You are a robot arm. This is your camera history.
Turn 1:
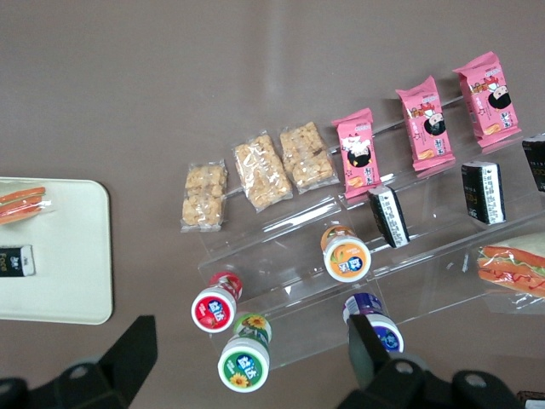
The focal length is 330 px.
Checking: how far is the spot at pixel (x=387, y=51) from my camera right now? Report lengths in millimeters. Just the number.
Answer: 518
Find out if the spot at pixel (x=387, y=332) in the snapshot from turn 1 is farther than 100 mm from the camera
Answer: Yes.
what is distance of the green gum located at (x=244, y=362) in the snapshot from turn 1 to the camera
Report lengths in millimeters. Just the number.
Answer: 351
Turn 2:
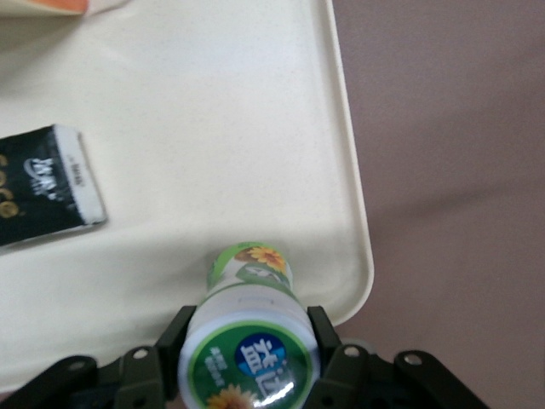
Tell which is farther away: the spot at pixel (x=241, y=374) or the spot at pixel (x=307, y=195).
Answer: spot at pixel (x=307, y=195)
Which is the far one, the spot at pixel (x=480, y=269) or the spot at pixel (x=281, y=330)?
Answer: spot at pixel (x=480, y=269)
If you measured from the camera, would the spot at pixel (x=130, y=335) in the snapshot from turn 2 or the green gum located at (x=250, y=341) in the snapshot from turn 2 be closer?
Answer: green gum located at (x=250, y=341) in the snapshot from turn 2
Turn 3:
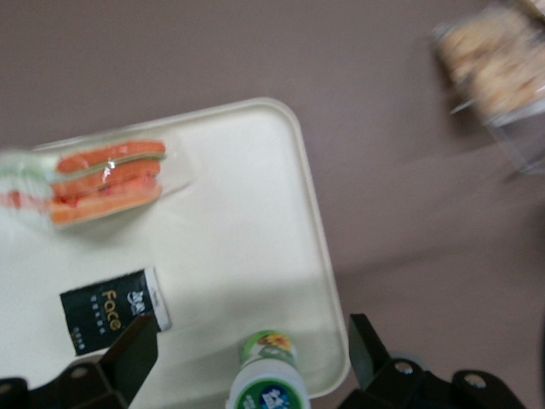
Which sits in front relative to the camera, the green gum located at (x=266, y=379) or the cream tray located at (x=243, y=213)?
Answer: green gum
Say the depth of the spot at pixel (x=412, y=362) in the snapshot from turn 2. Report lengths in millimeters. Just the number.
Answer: 97
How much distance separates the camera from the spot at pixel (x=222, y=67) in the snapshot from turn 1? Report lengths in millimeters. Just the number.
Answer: 538
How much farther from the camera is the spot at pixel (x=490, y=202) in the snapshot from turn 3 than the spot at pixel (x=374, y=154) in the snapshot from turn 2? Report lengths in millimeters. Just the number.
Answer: 106
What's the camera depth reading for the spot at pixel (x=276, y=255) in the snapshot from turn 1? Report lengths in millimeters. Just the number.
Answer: 571
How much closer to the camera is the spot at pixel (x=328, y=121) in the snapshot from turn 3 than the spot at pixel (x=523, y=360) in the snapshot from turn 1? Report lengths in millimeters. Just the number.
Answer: 268
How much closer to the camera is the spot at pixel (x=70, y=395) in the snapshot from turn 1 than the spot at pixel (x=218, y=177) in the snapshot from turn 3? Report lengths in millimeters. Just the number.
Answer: 214
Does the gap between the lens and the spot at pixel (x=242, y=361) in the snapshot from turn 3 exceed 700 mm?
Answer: No.
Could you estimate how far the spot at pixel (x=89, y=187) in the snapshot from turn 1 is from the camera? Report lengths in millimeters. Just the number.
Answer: 578
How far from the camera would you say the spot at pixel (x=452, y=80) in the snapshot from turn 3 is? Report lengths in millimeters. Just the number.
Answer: 308
